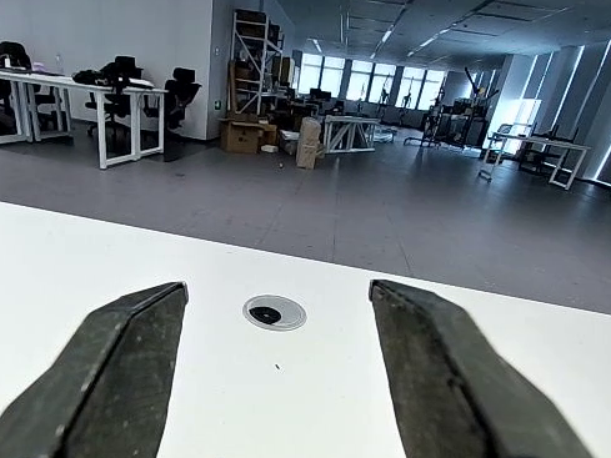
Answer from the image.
### Check whether the distance from the camera to point [273, 432] exceeds 88 millimetres. (Y/N)
Y

### Check whether the distance from the camera to point [220, 350] exceeds 100 millimetres. (Y/N)
Y

### Check whether the distance from the camera to point [405, 318] exceeds 100 millimetres. (Y/N)
N

### Check whether the distance from the camera to point [481, 301] exceeds 700 millimetres. (Y/N)
N

### Check whether the distance from the camera to point [201, 397] exceeds 100 millimetres. (Y/N)
Y

### Check whether the distance from the camera to point [307, 311] exceeds 400 millimetres. (Y/N)
N

### Distance, point [481, 301] to point [273, 432]?
about 296 millimetres

